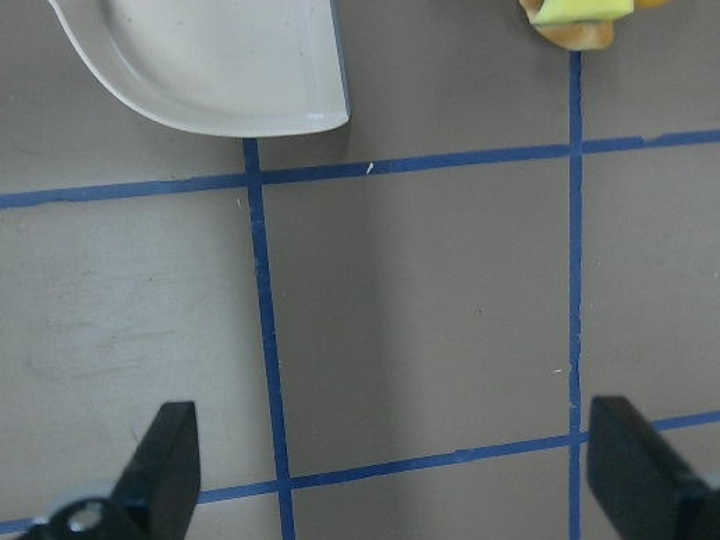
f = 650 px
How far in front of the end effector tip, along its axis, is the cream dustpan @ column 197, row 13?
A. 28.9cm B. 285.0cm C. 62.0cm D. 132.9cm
A
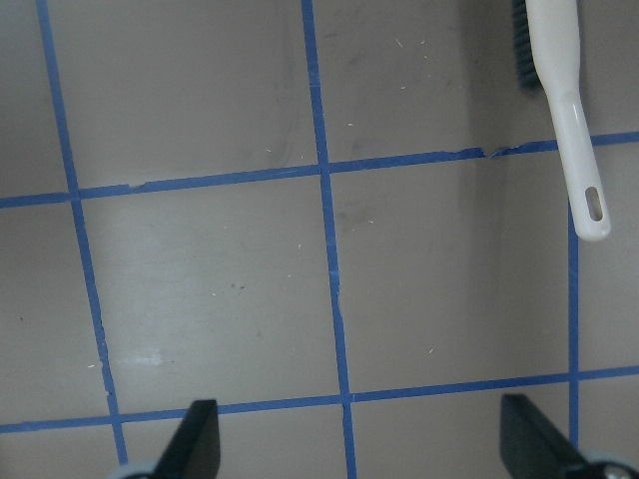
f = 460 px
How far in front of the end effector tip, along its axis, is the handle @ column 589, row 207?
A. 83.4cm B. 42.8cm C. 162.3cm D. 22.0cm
D
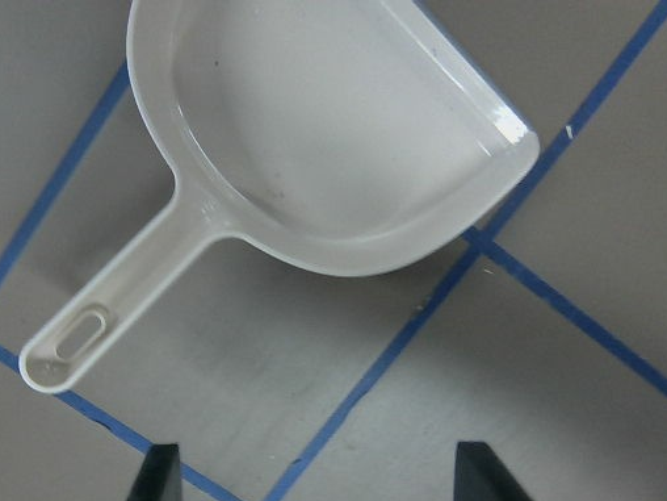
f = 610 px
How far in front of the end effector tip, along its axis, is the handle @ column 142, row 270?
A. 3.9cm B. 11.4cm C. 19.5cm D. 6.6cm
C
